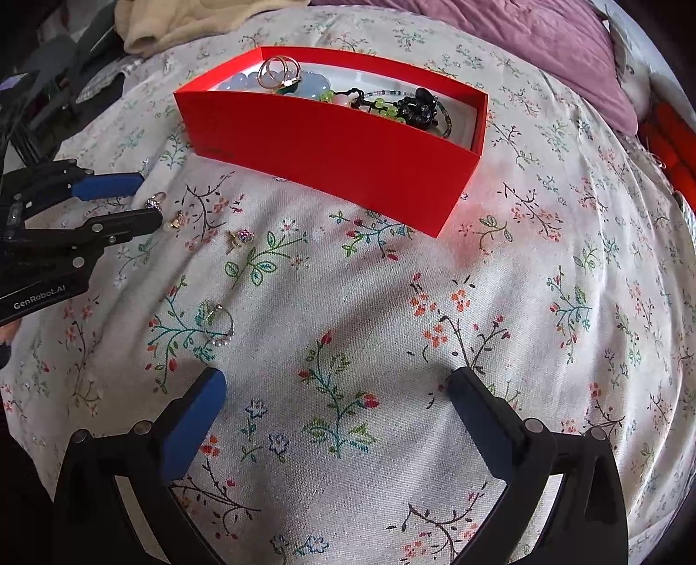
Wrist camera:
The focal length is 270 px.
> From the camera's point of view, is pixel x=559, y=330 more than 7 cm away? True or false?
true
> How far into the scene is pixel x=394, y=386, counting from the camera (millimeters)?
103 mm
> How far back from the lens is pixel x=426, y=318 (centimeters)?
11.3 cm
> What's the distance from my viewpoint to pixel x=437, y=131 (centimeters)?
12.3 cm
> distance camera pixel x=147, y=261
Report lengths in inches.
5.0 in
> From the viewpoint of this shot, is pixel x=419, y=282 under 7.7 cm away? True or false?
false
